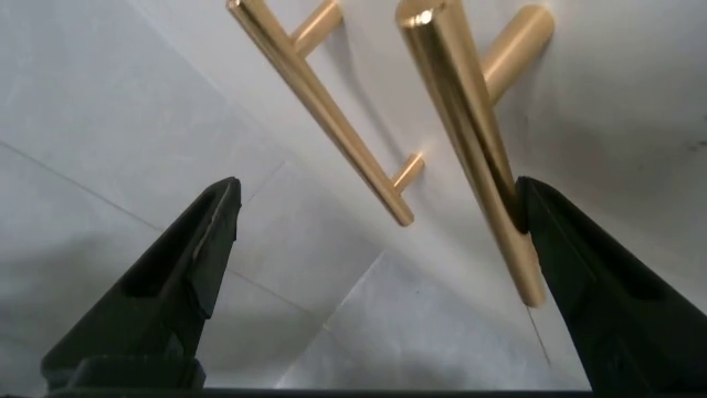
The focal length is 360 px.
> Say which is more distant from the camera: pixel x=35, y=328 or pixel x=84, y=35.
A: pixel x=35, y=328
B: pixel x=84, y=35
A
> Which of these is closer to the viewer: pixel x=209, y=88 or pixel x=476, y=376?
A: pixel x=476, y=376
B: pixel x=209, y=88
B
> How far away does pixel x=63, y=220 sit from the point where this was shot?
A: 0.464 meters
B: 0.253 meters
A
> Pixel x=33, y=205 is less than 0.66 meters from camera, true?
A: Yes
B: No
A
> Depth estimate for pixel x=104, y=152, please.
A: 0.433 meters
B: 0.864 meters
A
